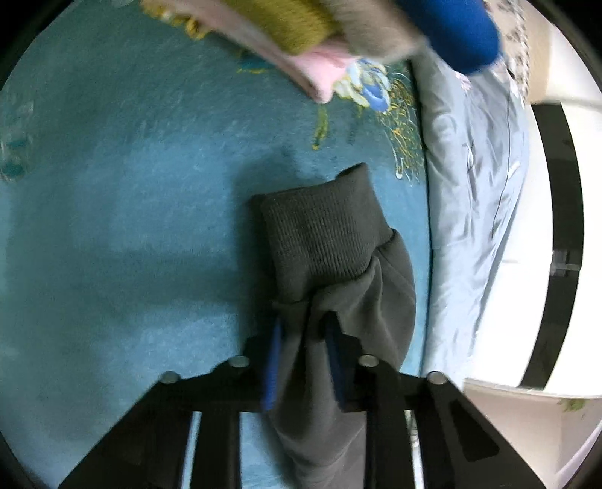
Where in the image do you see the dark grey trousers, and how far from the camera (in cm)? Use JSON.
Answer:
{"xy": [338, 293], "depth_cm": 11.9}

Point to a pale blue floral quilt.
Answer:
(474, 187)

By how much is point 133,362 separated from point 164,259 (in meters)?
0.056

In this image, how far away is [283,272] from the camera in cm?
11.8

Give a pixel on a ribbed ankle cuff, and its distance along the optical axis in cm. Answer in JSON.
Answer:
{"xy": [320, 233], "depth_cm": 11.7}

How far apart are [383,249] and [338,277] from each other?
1.90 inches

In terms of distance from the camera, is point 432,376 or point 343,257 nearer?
point 432,376

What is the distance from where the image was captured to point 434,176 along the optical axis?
1.046ft

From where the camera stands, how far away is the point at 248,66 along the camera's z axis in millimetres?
115

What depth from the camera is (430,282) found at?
357 millimetres

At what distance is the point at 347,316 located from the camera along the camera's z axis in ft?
0.424

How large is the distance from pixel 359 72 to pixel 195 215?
0.811ft

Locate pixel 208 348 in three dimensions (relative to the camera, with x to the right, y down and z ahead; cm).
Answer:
(-5.0, 4.9, 11.4)

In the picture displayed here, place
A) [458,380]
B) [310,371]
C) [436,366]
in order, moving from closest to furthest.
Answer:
[310,371], [436,366], [458,380]

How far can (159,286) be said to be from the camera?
97mm

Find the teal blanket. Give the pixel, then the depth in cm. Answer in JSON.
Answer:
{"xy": [131, 225], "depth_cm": 8.6}

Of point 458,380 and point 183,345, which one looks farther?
point 458,380

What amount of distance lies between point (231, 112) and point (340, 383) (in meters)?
0.146

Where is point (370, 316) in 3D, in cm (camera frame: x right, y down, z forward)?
(4.3, 3.5, 13.5)

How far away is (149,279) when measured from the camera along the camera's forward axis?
0.306ft

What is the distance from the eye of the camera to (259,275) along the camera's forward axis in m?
0.136
